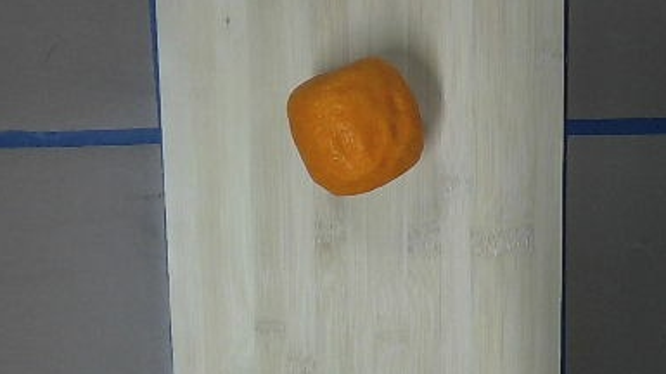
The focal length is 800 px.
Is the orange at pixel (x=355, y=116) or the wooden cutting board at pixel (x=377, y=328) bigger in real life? wooden cutting board
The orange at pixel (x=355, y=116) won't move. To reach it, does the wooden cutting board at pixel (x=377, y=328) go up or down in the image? up
